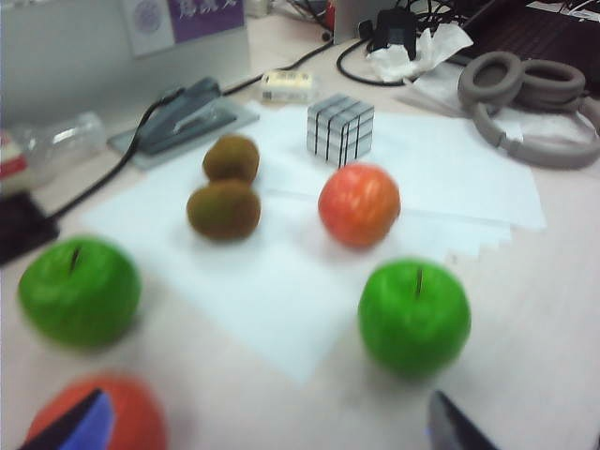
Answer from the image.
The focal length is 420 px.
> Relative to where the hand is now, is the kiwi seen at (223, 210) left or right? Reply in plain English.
My answer: left.
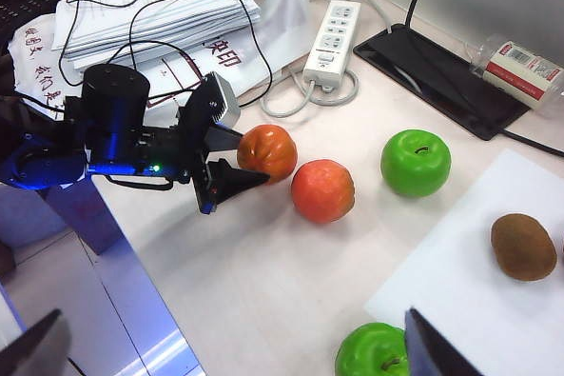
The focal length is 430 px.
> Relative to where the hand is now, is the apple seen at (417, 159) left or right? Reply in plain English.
My answer: right.
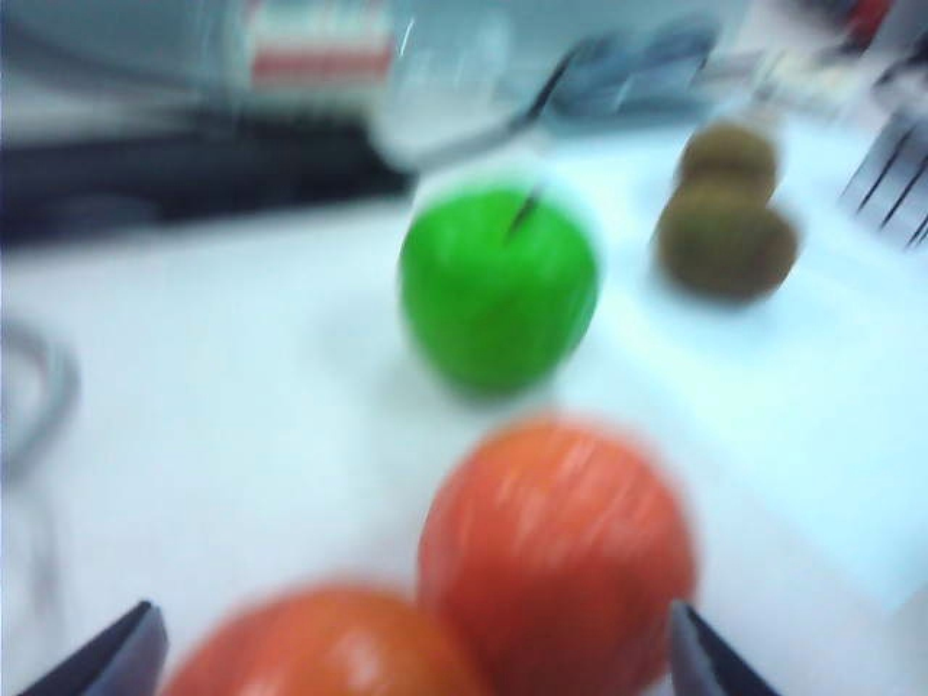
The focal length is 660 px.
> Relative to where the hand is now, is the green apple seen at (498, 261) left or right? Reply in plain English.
My answer: right.
